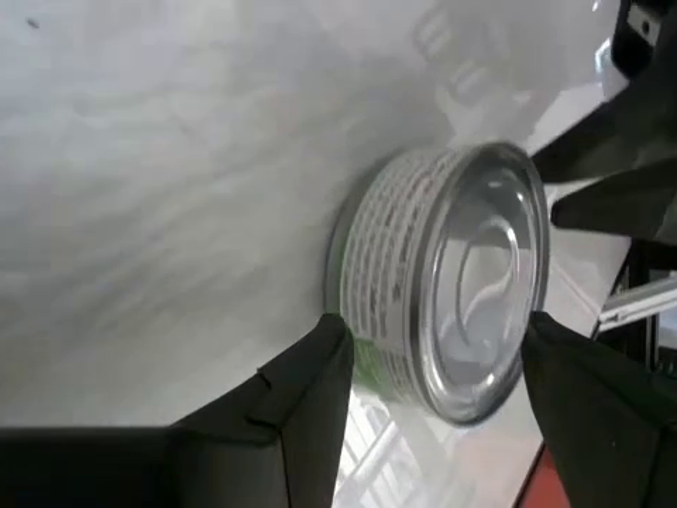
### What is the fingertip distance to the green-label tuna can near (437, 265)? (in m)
0.019

